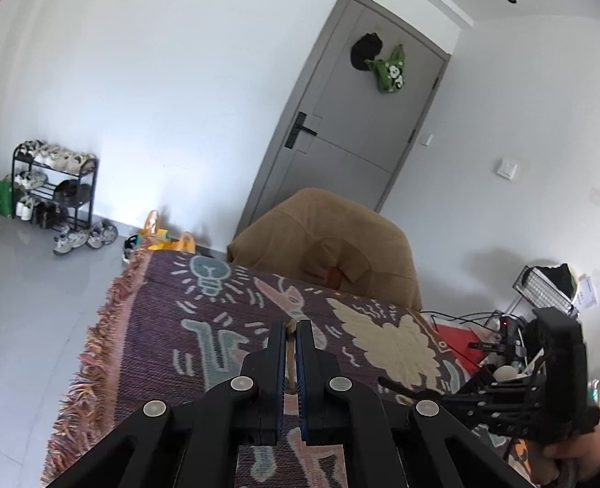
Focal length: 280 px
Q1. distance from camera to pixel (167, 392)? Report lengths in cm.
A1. 25.1 centimeters

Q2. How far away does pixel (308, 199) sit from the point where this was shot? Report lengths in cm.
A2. 77.7 centimeters

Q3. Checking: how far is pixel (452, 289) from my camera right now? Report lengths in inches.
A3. 46.1 inches

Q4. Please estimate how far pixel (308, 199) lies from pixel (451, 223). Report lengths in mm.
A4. 906 millimeters

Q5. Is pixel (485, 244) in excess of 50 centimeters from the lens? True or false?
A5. true

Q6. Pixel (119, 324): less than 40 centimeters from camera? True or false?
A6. true

